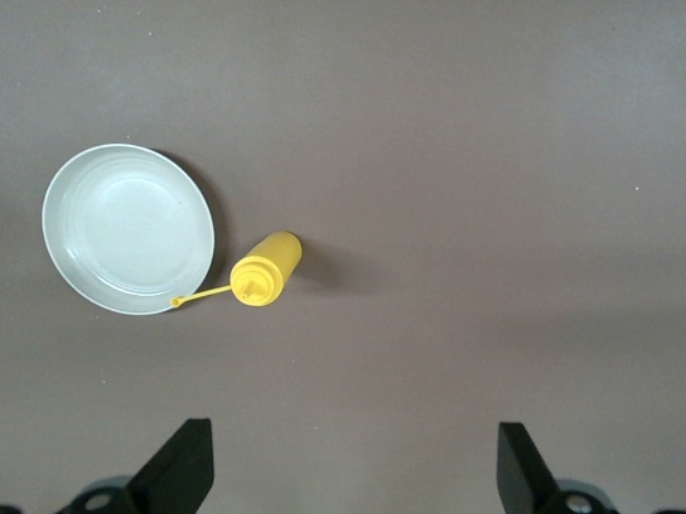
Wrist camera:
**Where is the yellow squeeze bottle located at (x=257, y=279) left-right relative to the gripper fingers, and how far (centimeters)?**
10.4 centimeters to the left to line up with the yellow squeeze bottle located at (x=257, y=279).

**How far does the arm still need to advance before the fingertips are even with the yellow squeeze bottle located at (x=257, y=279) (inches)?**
About 10.6 inches.

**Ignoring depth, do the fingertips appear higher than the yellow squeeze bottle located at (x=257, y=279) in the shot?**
No.

